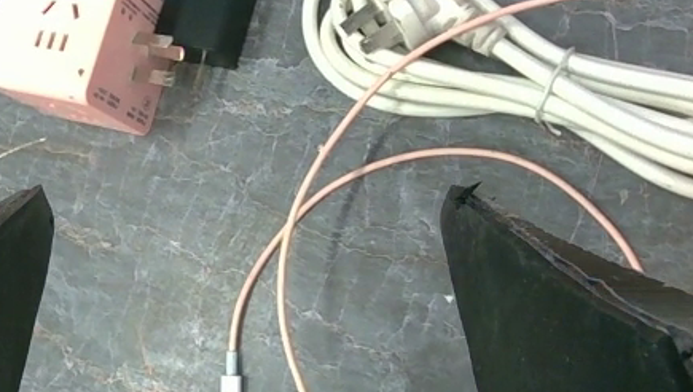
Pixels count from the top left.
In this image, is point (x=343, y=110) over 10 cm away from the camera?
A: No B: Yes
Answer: B
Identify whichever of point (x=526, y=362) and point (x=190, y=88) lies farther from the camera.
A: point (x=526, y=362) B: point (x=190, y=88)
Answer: B
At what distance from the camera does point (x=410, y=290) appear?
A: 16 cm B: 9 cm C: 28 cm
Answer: C
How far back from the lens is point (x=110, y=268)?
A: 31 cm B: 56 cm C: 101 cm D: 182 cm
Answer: A
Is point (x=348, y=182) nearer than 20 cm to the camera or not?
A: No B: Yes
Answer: A
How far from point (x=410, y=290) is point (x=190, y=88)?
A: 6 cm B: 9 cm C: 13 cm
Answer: C
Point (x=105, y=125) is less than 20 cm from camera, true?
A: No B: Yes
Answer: A
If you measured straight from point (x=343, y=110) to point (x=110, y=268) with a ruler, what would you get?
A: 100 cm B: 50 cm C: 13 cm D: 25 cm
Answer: C
